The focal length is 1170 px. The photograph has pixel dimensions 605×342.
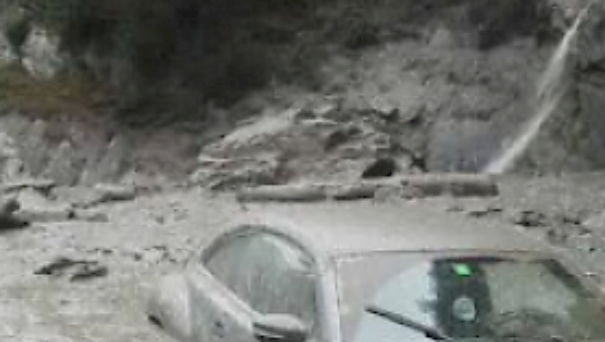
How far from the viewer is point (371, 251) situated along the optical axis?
231 inches

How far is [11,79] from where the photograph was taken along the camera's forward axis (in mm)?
25769

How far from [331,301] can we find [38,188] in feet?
40.3

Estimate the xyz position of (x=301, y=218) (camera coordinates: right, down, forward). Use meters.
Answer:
(-0.01, 0.27, 6.55)

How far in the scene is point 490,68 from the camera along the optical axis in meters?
22.5

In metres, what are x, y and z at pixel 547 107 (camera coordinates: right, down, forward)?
(4.11, -1.05, 20.60)

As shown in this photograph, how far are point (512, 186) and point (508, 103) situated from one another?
5.29 m

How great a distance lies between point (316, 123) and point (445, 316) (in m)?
13.5

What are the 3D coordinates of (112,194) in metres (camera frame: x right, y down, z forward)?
(-2.82, 0.35, 17.14)

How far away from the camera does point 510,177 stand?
59.0ft

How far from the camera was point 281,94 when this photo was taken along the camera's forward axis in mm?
23646

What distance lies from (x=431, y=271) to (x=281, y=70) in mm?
18659

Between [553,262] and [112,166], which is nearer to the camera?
[553,262]

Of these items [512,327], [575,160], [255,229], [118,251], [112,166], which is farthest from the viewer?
[112,166]

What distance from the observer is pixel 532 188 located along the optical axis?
16369 millimetres

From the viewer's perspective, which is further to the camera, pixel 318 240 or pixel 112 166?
pixel 112 166

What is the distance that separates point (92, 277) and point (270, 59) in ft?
47.0

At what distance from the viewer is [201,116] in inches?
936

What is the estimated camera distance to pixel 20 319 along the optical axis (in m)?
8.62

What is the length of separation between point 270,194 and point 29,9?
43.0 ft

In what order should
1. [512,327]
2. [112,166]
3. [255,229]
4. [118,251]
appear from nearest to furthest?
1. [512,327]
2. [255,229]
3. [118,251]
4. [112,166]

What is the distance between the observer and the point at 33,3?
26552 millimetres

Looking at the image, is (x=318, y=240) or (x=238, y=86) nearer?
(x=318, y=240)
